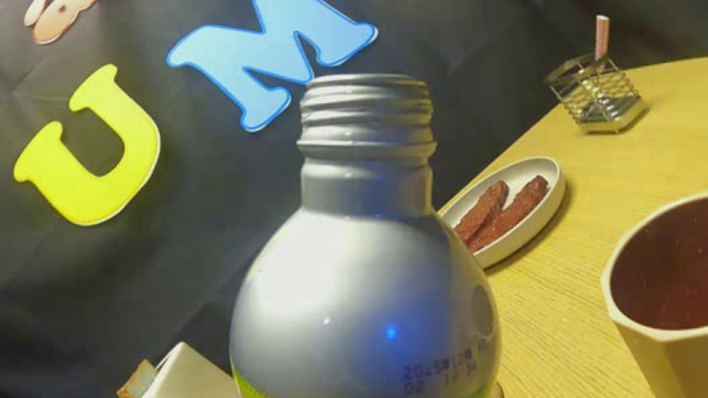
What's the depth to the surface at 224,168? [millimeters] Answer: It's roughly 778 mm from the lens.
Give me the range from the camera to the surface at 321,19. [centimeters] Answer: Somewhere near 82.2 cm.
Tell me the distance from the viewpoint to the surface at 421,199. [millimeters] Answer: About 89 mm.
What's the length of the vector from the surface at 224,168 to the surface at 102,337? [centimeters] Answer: That's roughly 44.2 cm.
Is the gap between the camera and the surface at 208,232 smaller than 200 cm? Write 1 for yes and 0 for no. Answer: 1
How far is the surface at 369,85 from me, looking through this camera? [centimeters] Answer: Somewhere near 8.5 cm.
